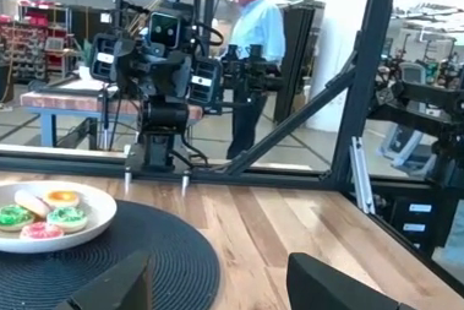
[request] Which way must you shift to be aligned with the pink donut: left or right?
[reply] left
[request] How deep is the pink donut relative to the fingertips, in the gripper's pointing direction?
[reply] approx. 0.330 meters
